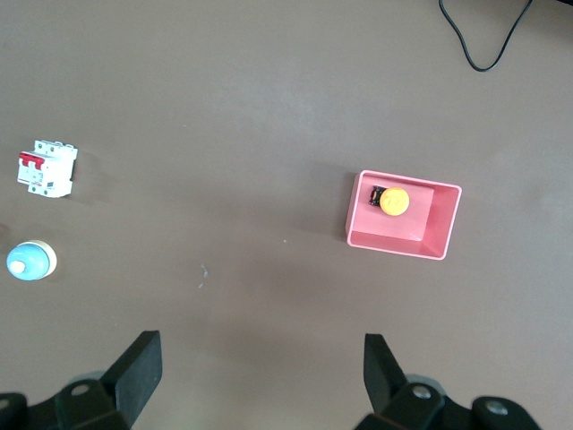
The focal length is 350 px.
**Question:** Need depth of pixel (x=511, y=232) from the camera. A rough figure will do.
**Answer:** The camera sees pixel (x=511, y=232) at a depth of 564 mm.

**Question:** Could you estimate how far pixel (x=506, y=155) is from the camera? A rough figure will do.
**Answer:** Pixel (x=506, y=155) appears at a camera distance of 542 mm.

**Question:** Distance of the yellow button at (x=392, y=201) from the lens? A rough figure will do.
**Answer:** The distance between the lens and the yellow button at (x=392, y=201) is 468 mm.

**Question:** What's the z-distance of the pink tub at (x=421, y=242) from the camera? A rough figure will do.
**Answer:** The distance between the camera and the pink tub at (x=421, y=242) comes out to 561 mm.

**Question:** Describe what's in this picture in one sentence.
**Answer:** Looking down past two black gripper fingers, a grey surface holds a pink tray with a yellow-topped button in it, a white breaker-like module with a red switch, a small blue and white round object, and a dark cable at the top.

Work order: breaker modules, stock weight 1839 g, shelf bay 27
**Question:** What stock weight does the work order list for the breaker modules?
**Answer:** The work order lists a stock weight of 1839 g.

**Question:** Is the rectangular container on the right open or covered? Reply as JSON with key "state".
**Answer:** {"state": "open"}

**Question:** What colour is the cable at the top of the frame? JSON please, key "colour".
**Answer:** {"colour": "black"}

